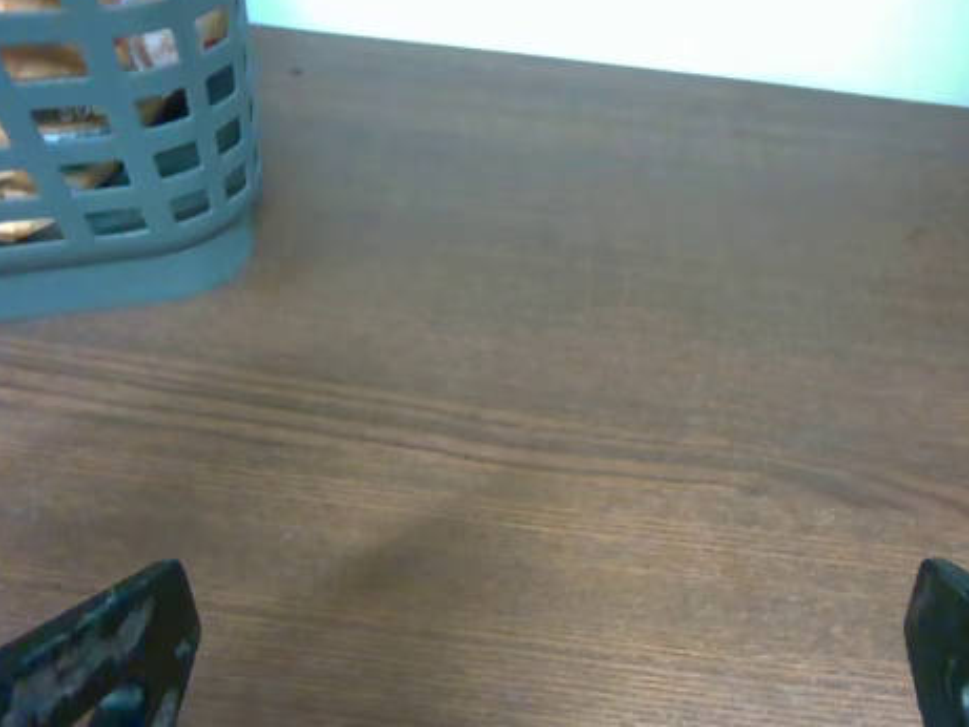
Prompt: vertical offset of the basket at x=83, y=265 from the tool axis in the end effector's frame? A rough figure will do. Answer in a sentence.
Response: In the end effector's frame, the vertical correction needed to align with the basket at x=83, y=265 is 2 centimetres down.

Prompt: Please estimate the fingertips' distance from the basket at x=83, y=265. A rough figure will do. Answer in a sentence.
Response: The basket at x=83, y=265 lies roughly 30 centimetres from the fingertips.

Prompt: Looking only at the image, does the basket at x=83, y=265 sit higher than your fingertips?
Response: Yes.

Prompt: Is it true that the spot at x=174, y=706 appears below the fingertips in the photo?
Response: Yes.

